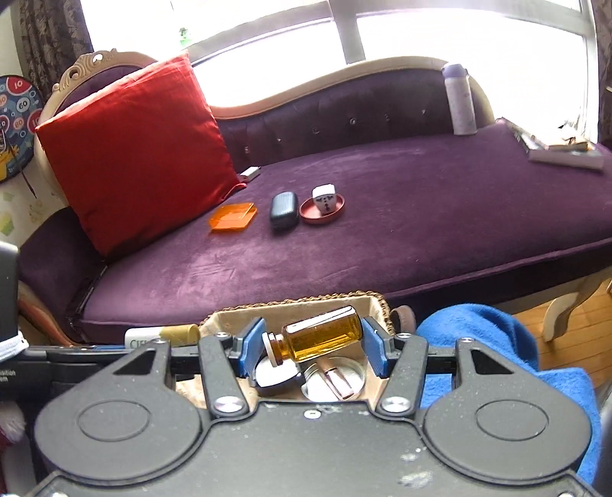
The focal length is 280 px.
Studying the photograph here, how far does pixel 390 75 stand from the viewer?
0.61 meters

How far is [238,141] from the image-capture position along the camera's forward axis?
2.378 ft

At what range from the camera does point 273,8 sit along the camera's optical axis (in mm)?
661

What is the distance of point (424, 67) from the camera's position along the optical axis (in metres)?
0.59

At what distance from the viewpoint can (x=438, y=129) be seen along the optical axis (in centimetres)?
65.3

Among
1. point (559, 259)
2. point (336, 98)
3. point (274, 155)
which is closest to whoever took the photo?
point (559, 259)

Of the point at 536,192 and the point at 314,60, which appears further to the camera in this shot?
the point at 314,60

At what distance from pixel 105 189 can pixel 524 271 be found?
0.77m

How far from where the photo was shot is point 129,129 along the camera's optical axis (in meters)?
0.46

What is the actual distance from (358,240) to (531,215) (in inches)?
10.89

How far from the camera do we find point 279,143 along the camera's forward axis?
2.364 ft

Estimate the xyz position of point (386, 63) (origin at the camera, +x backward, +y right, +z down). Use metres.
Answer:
(-0.598, 0.181, -0.485)

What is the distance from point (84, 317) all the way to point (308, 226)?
0.51 meters

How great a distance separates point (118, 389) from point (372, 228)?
39.3 cm

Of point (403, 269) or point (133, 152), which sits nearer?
point (403, 269)

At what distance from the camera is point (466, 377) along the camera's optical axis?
6.3cm

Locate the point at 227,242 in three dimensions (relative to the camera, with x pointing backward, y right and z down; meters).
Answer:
(-0.485, -0.153, -0.019)

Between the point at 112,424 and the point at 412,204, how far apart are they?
0.45 metres

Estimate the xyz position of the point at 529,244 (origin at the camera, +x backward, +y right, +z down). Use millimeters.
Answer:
(-314, 294, -13)

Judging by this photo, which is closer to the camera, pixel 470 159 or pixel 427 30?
pixel 470 159

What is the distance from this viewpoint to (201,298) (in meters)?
0.40

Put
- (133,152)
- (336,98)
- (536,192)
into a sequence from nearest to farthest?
(536,192) → (133,152) → (336,98)

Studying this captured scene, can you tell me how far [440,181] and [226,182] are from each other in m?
0.46
